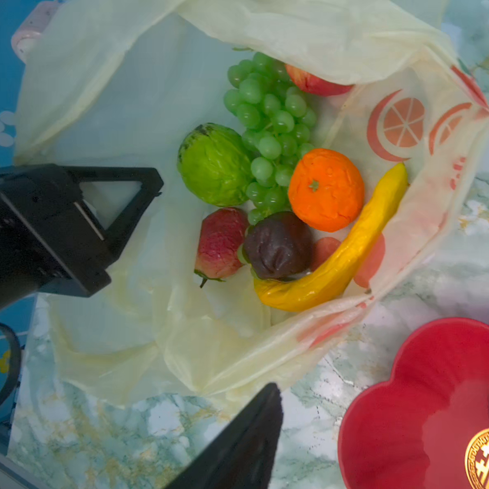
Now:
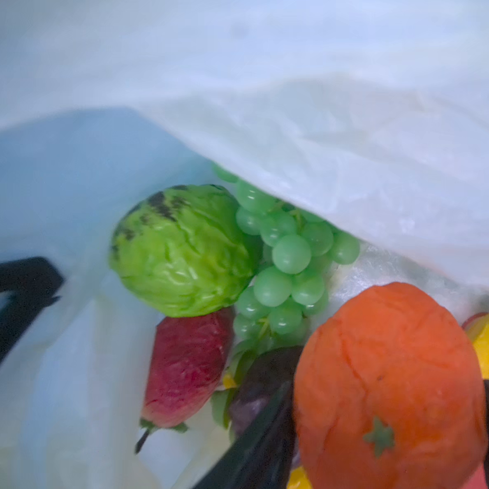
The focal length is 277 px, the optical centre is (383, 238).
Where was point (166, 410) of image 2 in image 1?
[209, 258]
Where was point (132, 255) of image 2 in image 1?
[188, 156]
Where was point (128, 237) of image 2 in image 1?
[186, 148]
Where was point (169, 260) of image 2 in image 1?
[206, 156]
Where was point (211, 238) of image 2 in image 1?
[227, 146]
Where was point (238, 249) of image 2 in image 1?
[244, 157]
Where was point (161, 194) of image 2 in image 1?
[201, 125]
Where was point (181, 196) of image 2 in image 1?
[211, 126]
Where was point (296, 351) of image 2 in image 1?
[281, 215]
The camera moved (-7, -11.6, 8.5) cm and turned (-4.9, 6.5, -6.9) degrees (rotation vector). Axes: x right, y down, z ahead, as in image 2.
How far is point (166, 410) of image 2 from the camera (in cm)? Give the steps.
Same point in image 1: (209, 258)
Lens distortion: small, but non-square pixels can throw off triangulation
Depth by eye ≈ 15.6 cm
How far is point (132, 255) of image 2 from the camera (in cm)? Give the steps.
Same point in image 1: (188, 156)
Lens distortion: small
With the camera's turn undone = (188, 156) rotated by (4.9, -6.5, 6.9) degrees = (143, 92)
Disparity in y = 92 - 255 = -163 px
Pixels from centre = 92 - 238 = -146 px
Depth = (focal length * move down - pixels from centre * move ahead) / disparity = (277 * (-11.6) - (-146) * 8.5) / (-163) = (-3213.2 - (-1241)) / (-163) = -1972.2 / (-163) = 12.1 cm
